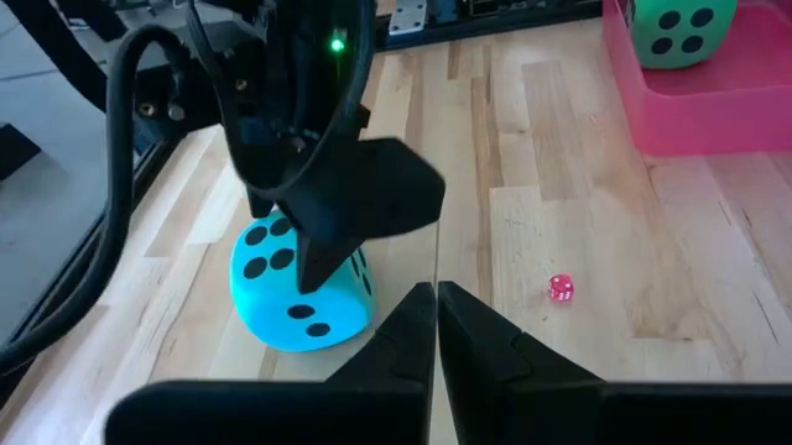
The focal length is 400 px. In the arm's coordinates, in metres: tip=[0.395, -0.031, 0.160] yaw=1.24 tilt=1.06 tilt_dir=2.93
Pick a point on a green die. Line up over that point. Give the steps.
Green die: pixel (677, 29)
Spot straight below the gripper: (479, 440)
Offset right in the image ≈ 0.232 m
Offset up in the image ≈ 0.328 m
Image right, in the arm's axes = (cos(yaw), sin(yaw)) = (cos(1.24), sin(1.24)) = (0.325, 0.946)
Image up, in the arm's axes = (-sin(yaw), cos(yaw)) = (-0.946, 0.325)
Move = offset right * image right + offset up * image up = 0.232 * (0.325, 0.946) + 0.328 * (-0.946, 0.325) = (-0.235, 0.326) m
Target = tip + move = (0.395, -0.031) + (-0.235, 0.326) = (0.160, 0.295) m
Length of the move = sqrt((-0.235)^2 + 0.326^2) = 0.402 m
Lined up before the move (within 0.02 m)? 0.402 >= 0.02, so no
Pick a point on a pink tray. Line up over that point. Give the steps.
Pink tray: pixel (705, 109)
Spot straight below the gripper: (479, 440)
Offset right in the image ≈ 0.197 m
Offset up in the image ≈ 0.201 m
Image right, in the arm's axes = (cos(yaw), sin(yaw)) = (cos(1.24), sin(1.24)) = (0.325, 0.946)
Image up, in the arm's axes = (-sin(yaw), cos(yaw)) = (-0.946, 0.325)
Move = offset right * image right + offset up * image up = 0.197 * (0.325, 0.946) + 0.201 * (-0.946, 0.325) = (-0.126, 0.252) m
Target = tip + move = (0.395, -0.031) + (-0.126, 0.252) = (0.269, 0.221) m
Length of the move = sqrt((-0.126)^2 + 0.252^2) = 0.282 m
Lined up before the move (within 0.02 m)? 0.282 >= 0.02, so no
